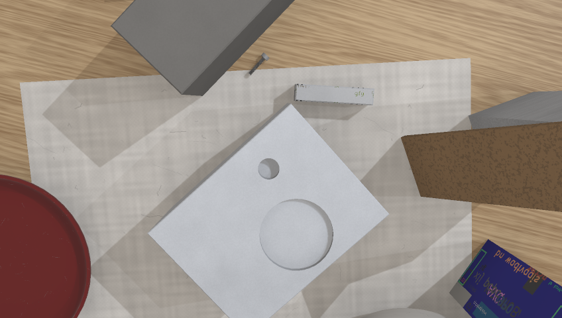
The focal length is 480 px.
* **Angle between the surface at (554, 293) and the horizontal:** 90 degrees
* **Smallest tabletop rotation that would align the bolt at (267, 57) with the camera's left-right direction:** 47 degrees
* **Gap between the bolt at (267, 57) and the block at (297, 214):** 31 millimeters
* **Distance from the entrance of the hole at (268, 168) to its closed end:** 6 millimeters
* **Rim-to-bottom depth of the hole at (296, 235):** 3 millimeters
